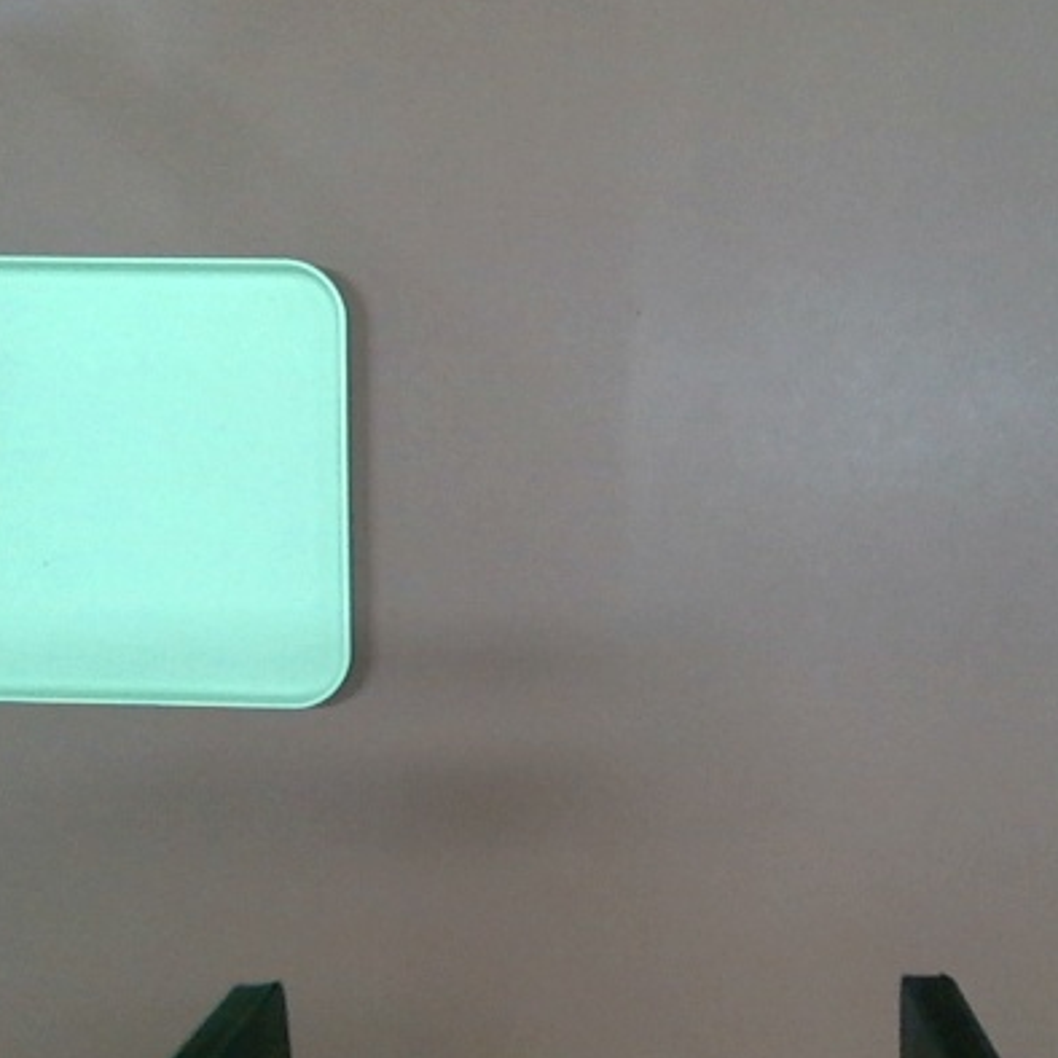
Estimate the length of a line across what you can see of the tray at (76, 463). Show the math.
True size ≈ 26.7 cm
Edge pixels: (75, 259), (75, 702)
Size in the image = 702 - 259 = 443 px
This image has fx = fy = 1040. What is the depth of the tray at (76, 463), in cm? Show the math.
Distance = focal length * true size / size in the image = 1040 * 26.7 / 443 = 62.7 cm
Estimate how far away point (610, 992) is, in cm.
65.0
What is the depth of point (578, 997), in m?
0.651
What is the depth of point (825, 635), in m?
0.623
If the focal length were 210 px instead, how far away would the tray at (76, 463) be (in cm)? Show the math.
Distance = focal length * true size / size in the image = 210 * 26.7 / 443 = 12.7 cm
